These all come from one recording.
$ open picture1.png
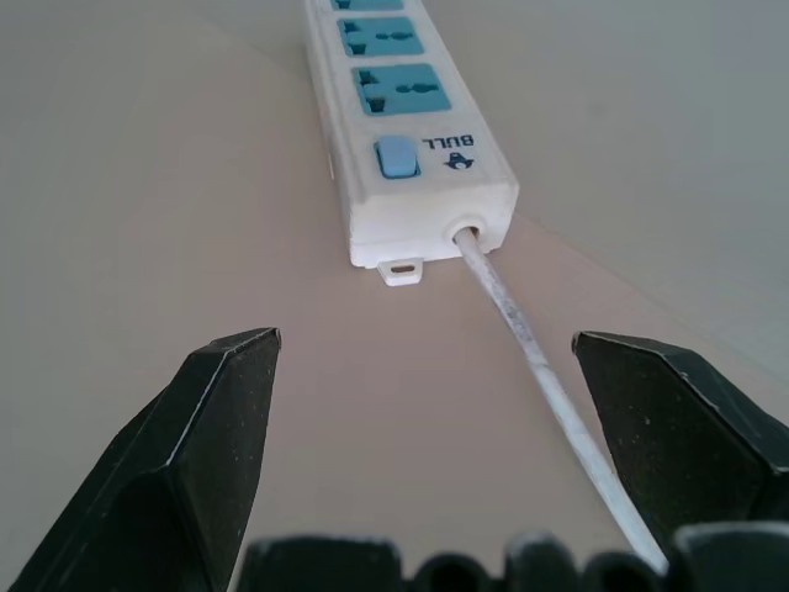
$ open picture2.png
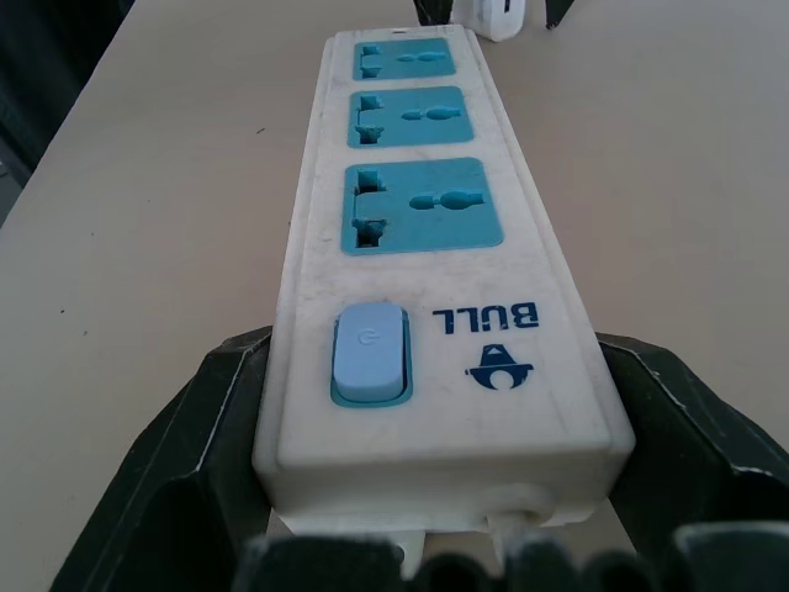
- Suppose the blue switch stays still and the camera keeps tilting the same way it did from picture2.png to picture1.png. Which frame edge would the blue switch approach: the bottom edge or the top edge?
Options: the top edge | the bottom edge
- the top edge
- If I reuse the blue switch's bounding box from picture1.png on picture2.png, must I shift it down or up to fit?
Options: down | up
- down
